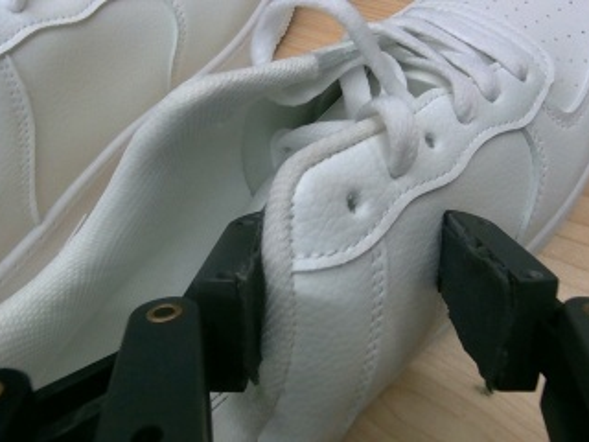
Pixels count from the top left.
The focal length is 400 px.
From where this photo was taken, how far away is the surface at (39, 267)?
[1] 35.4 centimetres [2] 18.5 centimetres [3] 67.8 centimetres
2
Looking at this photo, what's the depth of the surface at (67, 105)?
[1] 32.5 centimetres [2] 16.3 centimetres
2
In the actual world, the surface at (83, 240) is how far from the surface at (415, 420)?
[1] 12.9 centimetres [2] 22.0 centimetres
1
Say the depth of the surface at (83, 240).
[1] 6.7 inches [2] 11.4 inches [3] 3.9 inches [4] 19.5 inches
3
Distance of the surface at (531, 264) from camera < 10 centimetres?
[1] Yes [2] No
1
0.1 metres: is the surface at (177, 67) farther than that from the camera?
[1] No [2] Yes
2
